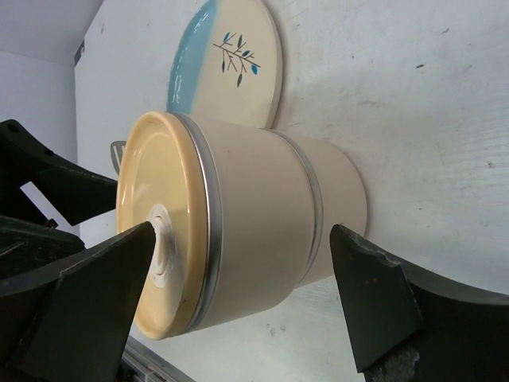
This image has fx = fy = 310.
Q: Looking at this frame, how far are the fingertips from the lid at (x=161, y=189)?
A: approximately 46 millimeters
